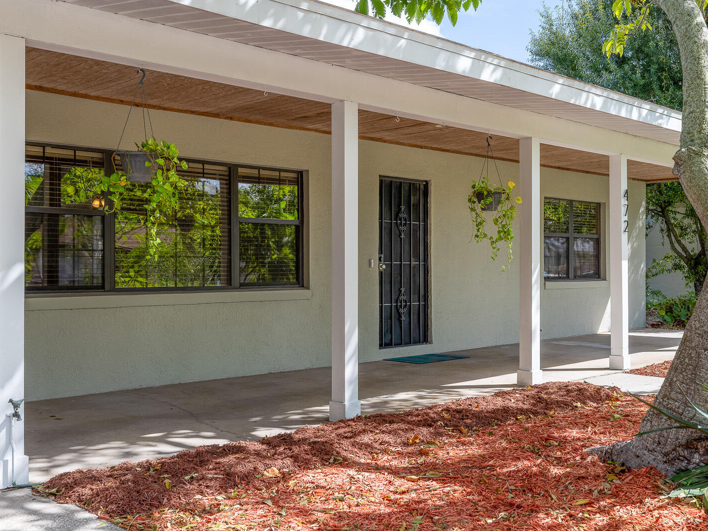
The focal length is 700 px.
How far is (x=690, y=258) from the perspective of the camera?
1432cm

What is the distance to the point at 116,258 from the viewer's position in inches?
259

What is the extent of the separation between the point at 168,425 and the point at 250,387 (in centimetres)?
162

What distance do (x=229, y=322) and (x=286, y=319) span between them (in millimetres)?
728

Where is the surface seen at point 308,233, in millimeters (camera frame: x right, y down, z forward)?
(-507, -357, 7850)

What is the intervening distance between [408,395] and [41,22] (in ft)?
13.6

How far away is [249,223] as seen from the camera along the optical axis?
7460 millimetres

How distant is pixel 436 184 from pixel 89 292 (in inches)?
185

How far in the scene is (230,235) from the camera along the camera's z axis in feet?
24.0

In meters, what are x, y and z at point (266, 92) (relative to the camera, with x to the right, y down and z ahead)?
(-0.69, -1.37, 5.62)

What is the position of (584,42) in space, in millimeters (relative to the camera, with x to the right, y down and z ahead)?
(5464, -5285, 16675)

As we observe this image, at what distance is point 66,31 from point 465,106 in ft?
11.1

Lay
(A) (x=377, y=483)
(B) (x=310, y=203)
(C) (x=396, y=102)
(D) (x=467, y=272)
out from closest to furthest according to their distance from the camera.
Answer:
(A) (x=377, y=483) → (C) (x=396, y=102) → (B) (x=310, y=203) → (D) (x=467, y=272)

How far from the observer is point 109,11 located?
4.02m

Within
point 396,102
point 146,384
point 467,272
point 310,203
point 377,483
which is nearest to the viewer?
point 377,483

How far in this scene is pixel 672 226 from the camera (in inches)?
576

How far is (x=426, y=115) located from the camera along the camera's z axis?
5.86 meters

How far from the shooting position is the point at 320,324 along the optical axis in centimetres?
802

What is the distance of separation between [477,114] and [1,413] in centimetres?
443

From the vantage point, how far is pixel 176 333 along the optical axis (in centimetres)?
685

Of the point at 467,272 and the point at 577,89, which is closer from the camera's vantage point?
the point at 577,89

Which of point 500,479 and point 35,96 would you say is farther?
point 35,96

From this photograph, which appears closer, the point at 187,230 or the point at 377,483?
the point at 377,483
